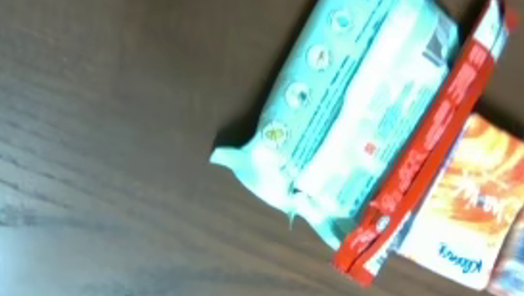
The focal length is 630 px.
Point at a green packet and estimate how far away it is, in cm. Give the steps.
Position in the image: (365, 70)
Endpoints: (291, 52), (413, 126)
Size in the image = √((413 - 291)² + (126 - 52)²) = 143 px
True size ≈ 6.5 cm
Depth = focal length × true size / size in the image = 630 × 6.5 / 143 = 28.6 cm
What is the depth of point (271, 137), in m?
0.267
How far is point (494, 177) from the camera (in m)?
0.295
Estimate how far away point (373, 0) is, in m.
0.275
